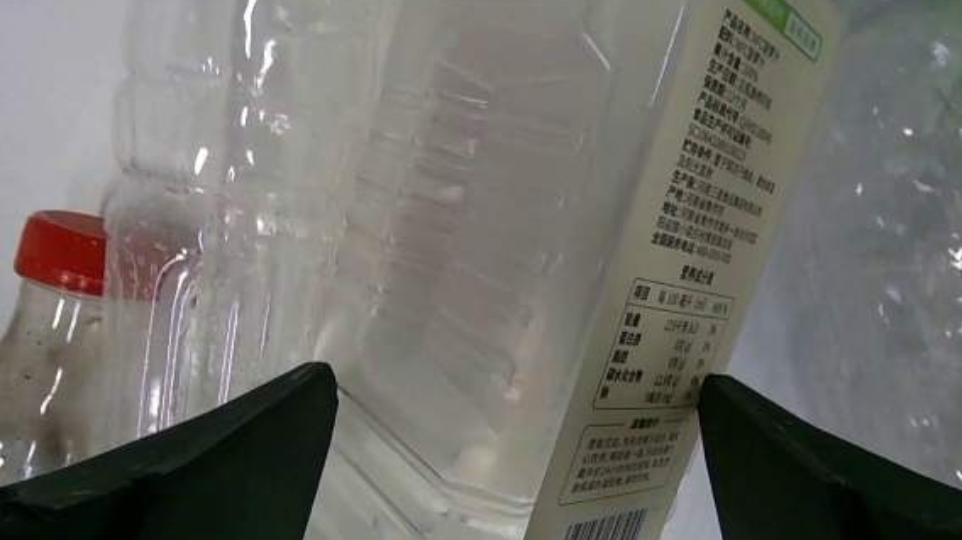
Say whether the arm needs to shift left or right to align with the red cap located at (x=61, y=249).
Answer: Left, no doubt.
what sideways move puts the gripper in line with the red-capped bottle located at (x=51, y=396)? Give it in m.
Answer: 0.163 m left.
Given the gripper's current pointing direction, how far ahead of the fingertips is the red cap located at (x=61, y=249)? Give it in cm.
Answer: 5.6 cm or so.
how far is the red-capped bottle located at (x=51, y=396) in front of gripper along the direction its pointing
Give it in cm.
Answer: I'd say 3.8 cm.
